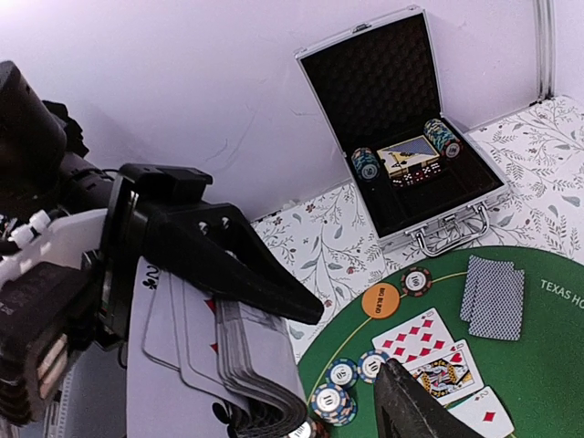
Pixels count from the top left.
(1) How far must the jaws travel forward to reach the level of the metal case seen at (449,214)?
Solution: 27.5 centimetres
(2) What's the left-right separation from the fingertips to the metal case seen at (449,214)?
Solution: right by 20.3 centimetres
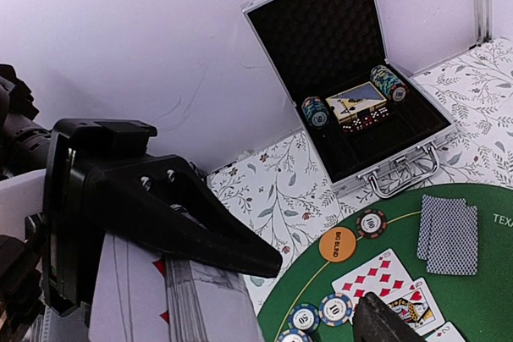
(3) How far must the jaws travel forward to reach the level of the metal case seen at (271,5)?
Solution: 37.1 centimetres
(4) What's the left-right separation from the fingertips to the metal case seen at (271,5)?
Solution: right by 0.7 centimetres
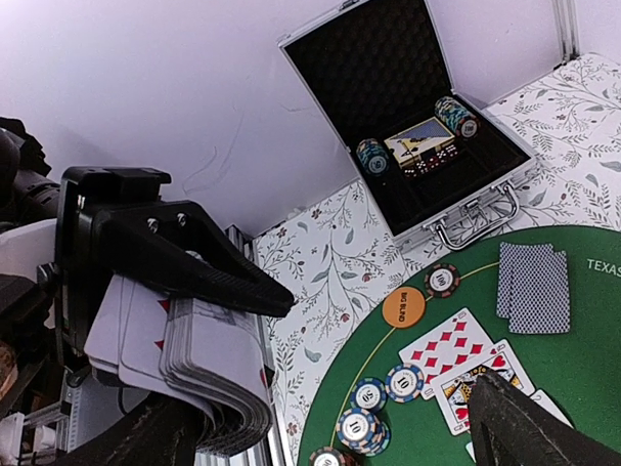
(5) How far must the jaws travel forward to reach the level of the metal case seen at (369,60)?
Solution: 43.4 centimetres
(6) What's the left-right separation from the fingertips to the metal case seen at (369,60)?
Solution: right by 5.7 centimetres
